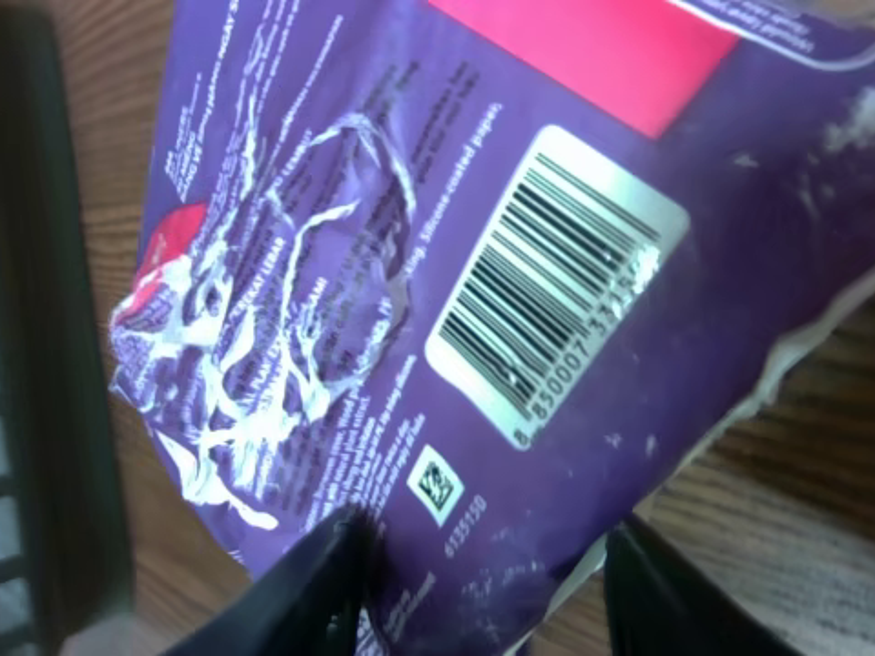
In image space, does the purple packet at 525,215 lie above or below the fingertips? Above
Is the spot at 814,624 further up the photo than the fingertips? No
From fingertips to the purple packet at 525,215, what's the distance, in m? About 0.055 metres
